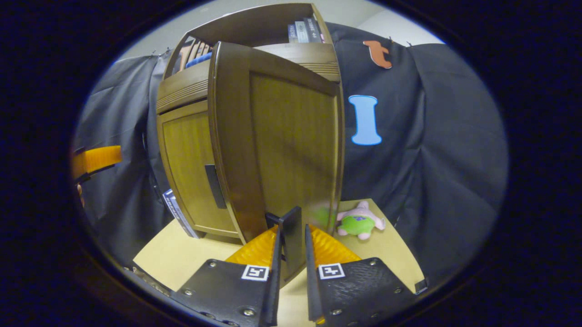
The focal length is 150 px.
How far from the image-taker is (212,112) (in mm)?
76

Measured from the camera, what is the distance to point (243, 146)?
0.10 m

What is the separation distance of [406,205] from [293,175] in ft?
1.98

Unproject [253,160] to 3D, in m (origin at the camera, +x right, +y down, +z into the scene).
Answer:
(-0.028, -0.005, 0.109)

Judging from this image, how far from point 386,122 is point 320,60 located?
0.42 metres

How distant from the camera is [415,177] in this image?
42.9cm

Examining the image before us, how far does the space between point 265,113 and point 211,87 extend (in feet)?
0.17

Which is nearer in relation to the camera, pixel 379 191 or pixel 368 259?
pixel 368 259

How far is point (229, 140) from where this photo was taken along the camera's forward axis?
0.291ft

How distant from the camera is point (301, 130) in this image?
0.483 ft

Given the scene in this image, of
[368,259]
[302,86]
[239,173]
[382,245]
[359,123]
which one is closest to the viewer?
[368,259]

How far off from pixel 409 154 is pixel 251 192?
1.914 feet

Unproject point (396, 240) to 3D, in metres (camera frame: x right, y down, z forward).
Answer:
(0.227, 0.181, 0.217)

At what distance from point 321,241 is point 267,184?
0.235 ft

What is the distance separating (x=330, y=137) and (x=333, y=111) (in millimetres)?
44

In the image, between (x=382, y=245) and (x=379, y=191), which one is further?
(x=379, y=191)

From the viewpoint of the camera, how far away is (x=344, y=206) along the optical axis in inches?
17.21

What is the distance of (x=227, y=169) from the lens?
0.09 m

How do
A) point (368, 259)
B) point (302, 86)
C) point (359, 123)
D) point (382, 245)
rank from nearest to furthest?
point (368, 259) < point (302, 86) < point (382, 245) < point (359, 123)

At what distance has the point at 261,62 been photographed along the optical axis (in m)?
0.09

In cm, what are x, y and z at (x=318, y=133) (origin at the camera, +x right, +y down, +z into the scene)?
(3.2, -4.6, 16.9)

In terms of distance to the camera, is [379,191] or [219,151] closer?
[219,151]

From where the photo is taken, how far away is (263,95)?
104mm
